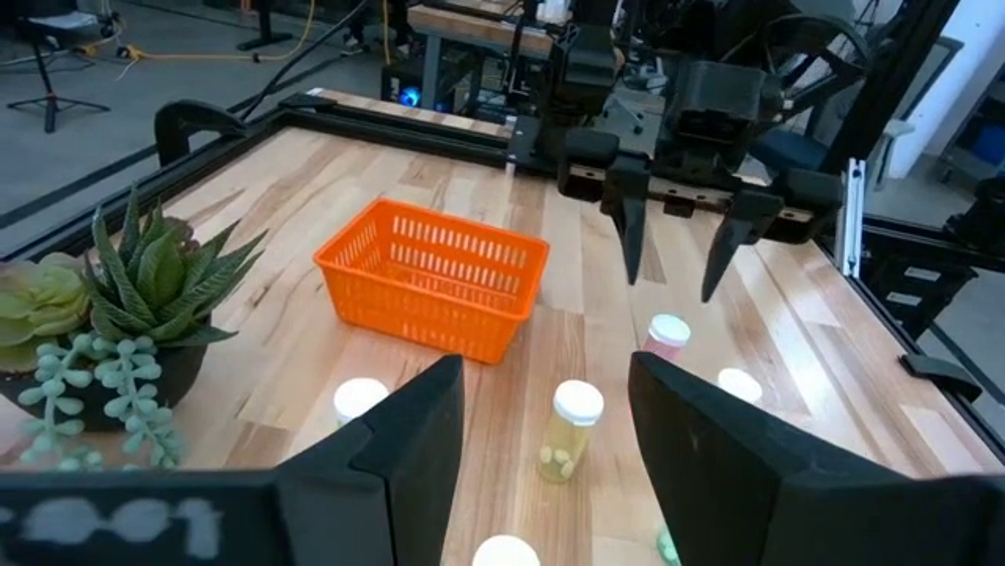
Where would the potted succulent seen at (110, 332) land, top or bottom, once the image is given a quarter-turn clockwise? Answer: Top
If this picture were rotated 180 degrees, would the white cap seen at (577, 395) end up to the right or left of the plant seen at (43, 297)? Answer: Left
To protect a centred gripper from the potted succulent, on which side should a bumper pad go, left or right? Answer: Left
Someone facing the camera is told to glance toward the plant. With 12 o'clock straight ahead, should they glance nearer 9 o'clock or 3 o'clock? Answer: 3 o'clock
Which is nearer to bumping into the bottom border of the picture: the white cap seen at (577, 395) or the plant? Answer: The white cap
